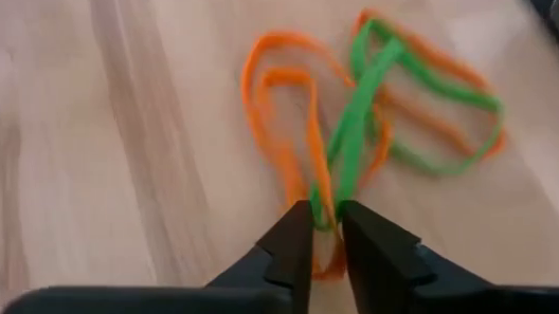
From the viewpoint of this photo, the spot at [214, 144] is 13 centimeters away.
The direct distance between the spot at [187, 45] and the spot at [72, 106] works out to 5 centimeters.
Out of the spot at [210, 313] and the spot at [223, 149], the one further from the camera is the spot at [223, 149].
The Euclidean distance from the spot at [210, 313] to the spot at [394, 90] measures 12 centimeters.
